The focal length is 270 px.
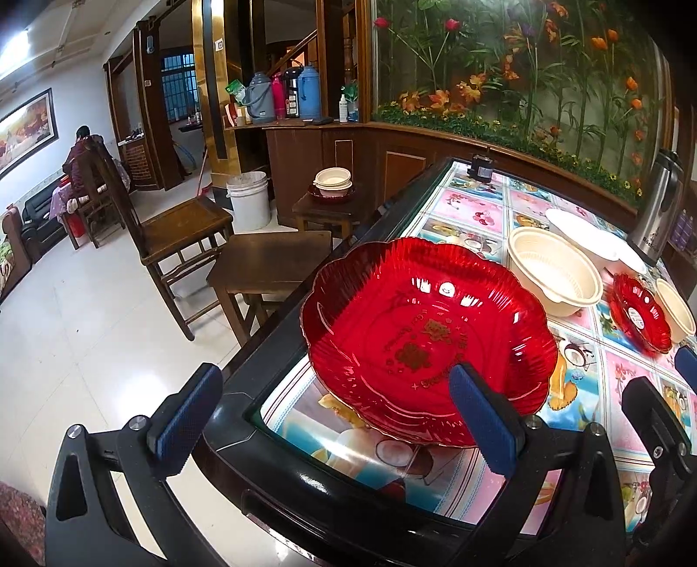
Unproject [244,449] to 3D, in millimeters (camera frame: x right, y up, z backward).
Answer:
(-57, -103, -140)

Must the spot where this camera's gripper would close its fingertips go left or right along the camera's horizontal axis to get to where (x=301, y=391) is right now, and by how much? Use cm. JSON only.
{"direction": "left", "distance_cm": 2.3}

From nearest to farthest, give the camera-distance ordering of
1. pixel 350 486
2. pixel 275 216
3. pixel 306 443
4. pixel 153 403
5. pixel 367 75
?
pixel 350 486
pixel 306 443
pixel 153 403
pixel 367 75
pixel 275 216

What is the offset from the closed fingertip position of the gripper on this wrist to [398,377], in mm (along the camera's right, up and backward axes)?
(45, -30, -50)

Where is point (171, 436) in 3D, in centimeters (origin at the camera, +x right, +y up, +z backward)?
(-5.0, -4.6, -6.1)

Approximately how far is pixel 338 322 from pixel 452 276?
12.0 cm

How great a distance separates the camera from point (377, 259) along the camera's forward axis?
0.254 metres

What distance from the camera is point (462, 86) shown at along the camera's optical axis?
0.946 metres

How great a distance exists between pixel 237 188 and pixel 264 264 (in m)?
1.165

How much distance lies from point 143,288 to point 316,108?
5.085ft

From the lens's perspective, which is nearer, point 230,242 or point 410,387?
point 410,387

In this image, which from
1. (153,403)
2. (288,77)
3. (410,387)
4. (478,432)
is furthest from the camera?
(288,77)

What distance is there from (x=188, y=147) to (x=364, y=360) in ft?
13.943

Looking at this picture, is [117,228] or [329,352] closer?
[329,352]

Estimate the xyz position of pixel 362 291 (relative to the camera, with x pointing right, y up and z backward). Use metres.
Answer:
(0.024, -0.005, -0.236)

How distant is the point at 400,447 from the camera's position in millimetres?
141

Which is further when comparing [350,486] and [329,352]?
[329,352]

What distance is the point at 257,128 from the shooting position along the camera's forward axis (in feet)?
4.723

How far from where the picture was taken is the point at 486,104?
3.152 ft

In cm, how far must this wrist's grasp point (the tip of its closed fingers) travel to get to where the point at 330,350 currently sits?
6.2

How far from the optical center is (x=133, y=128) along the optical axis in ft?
9.220

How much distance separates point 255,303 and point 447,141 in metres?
1.198

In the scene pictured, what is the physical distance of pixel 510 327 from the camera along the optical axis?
0.194m

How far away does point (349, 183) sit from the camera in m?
1.010

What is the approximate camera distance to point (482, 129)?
1061 mm

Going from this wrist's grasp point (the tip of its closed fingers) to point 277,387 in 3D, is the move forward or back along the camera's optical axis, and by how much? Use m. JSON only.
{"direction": "forward", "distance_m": 0.046}

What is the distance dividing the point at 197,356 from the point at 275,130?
132.1 centimetres
